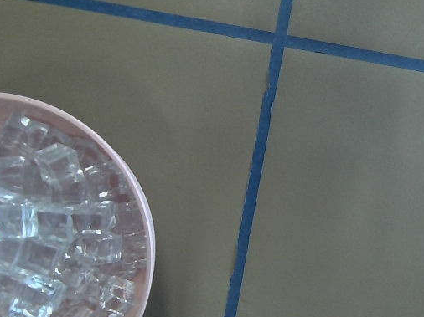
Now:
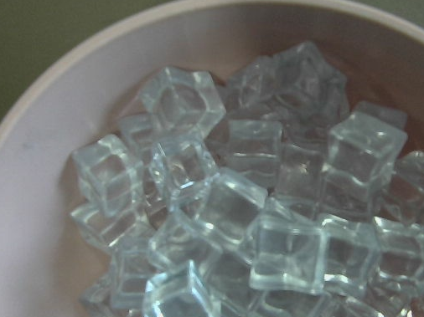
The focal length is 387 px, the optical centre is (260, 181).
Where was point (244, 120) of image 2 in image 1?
[1, 157]
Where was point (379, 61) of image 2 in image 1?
[45, 116]
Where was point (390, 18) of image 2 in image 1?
[20, 98]
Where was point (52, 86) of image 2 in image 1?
out of view
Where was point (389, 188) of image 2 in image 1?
[86, 183]
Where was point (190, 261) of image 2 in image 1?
out of view
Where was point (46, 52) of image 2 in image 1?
out of view
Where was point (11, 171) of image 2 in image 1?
out of view
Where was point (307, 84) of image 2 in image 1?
[25, 132]
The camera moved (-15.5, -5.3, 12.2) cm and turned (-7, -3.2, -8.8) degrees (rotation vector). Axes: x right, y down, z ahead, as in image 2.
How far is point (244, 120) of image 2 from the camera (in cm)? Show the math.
Same point in image 1: (1, 157)
Lens distortion: small
With the camera's turn undone = (1, 157) rotated by (7, 3.2, 8.8) degrees = (36, 73)
Parallax in x = 36 - 244 = -208 px
Pixels from centre = 36 - 260 = -224 px
Depth = (focal length · move right - pixels from centre · move ahead) / parallax = (387 · (-15.5) - (-224) · 12.2) / (-208) = (-5998.5 - (-2732.8)) / (-208) = -3265.7 / (-208) = 15.7 cm
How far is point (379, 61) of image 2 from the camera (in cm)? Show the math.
Same point in image 1: (45, 116)
Lens distortion: small
With the camera's turn undone = (45, 116) rotated by (7, 3.2, 8.8) degrees = (82, 38)
Parallax in x = 82 - 379 = -297 px
Pixels from centre = 82 - 260 = -178 px
Depth = (focal length · move right - pixels from centre · move ahead) / parallax = (387 · (-15.5) - (-178) · 12.2) / (-297) = (-5998.5 - (-2171.6)) / (-297) = -3826.9 / (-297) = 12.9 cm
